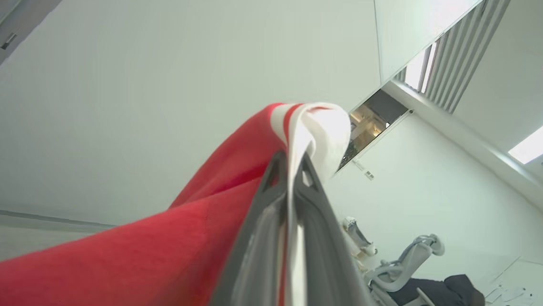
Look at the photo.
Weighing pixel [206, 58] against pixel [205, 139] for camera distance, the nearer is pixel [206, 58].
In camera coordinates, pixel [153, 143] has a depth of 67.8 cm.
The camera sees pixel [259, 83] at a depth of 72.7 cm.
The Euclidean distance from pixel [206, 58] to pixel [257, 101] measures 23.0 cm.
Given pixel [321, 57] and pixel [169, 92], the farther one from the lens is pixel [321, 57].
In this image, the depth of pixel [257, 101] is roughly 77.3 cm.
